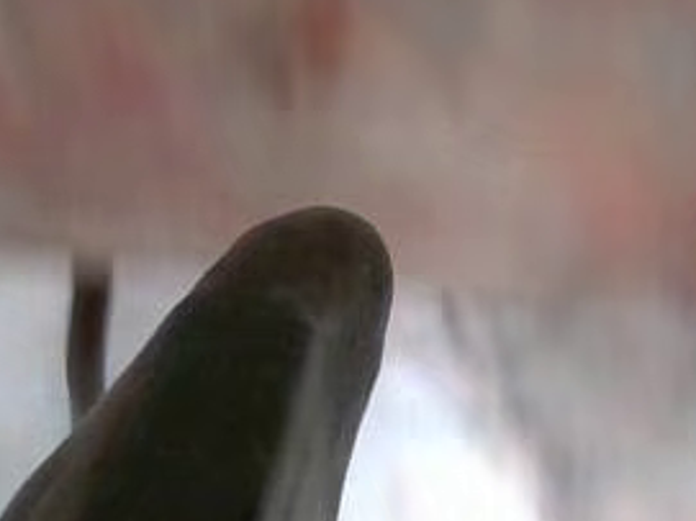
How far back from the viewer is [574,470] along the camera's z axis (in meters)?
0.708

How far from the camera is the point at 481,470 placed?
71.0 cm

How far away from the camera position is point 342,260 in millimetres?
91

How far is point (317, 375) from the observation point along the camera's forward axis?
7.4 centimetres

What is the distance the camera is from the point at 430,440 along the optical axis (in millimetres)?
716

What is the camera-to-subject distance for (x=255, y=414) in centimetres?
6.5

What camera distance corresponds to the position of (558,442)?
2.340 feet

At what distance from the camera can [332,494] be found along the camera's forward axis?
8.5 centimetres

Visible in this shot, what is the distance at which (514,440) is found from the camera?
2.344 ft
